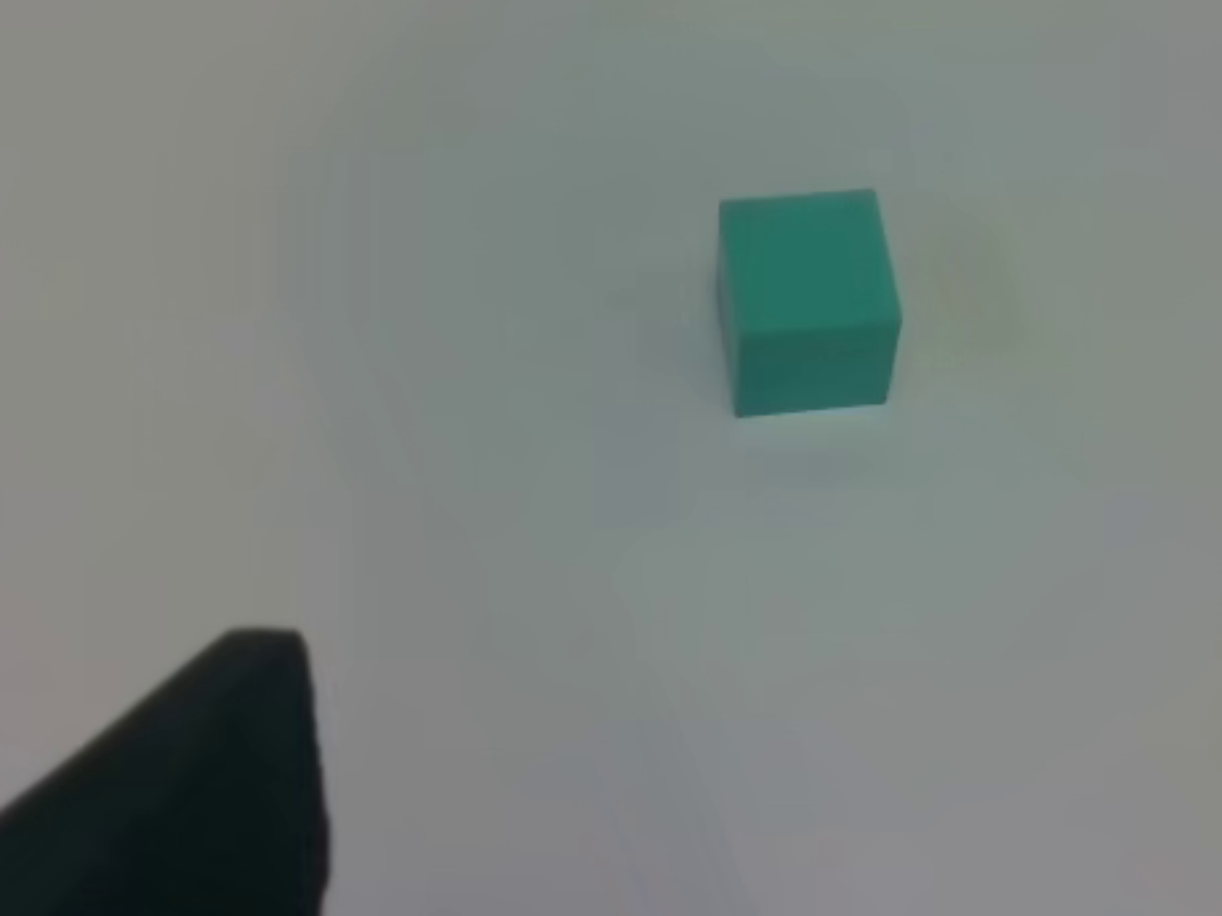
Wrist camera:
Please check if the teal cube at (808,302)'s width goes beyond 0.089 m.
nope
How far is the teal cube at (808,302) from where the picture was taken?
385 mm
